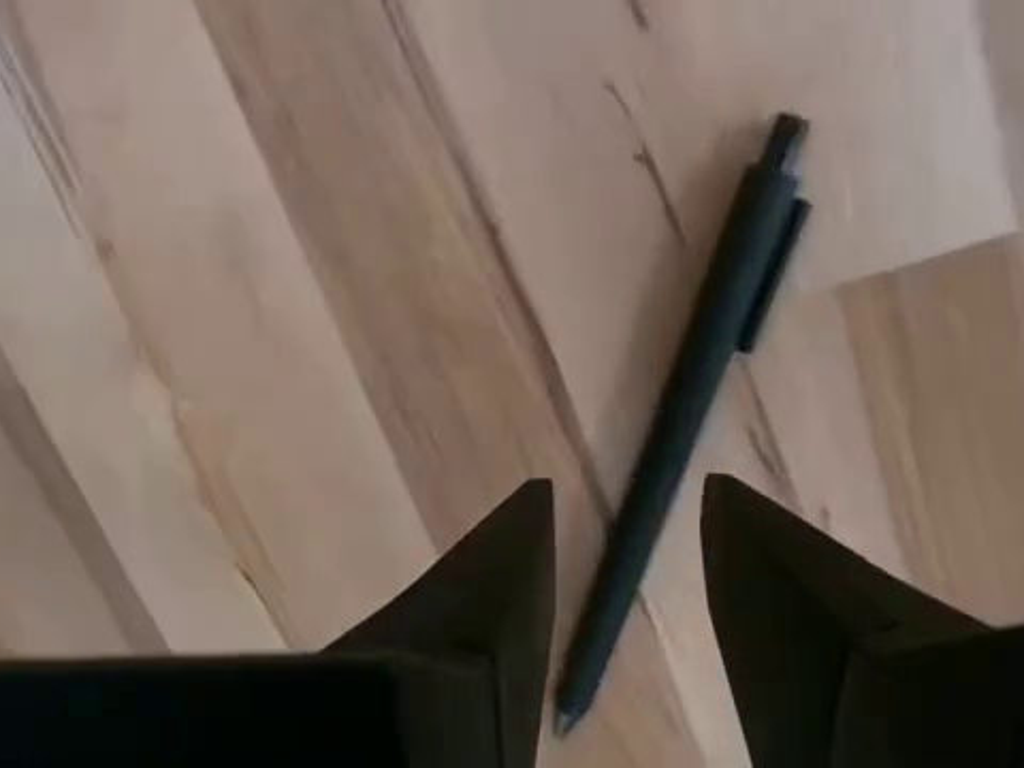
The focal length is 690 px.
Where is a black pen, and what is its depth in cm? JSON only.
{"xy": [766, 216], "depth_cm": 12.5}
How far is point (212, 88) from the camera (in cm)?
14.3
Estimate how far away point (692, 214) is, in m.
0.133
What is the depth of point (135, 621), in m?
0.194
